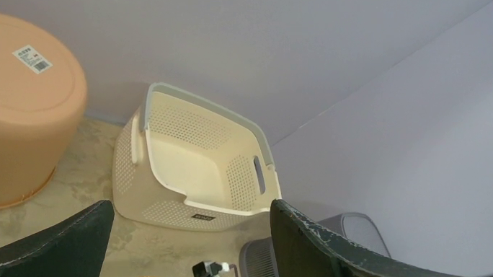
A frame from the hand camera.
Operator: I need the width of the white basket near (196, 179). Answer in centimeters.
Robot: 40.1 centimeters
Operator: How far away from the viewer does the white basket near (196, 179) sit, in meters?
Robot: 0.881 meters
